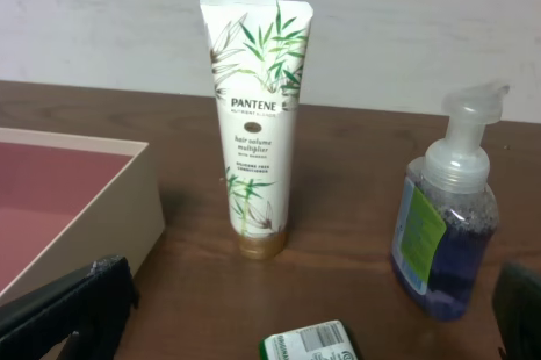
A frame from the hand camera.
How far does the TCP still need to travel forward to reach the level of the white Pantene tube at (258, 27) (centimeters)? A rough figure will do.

19 cm

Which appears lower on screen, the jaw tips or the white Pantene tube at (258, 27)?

The jaw tips

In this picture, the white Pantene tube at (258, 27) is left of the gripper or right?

Left

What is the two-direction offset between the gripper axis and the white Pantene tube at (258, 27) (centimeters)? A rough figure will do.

3 cm left, then 4 cm up

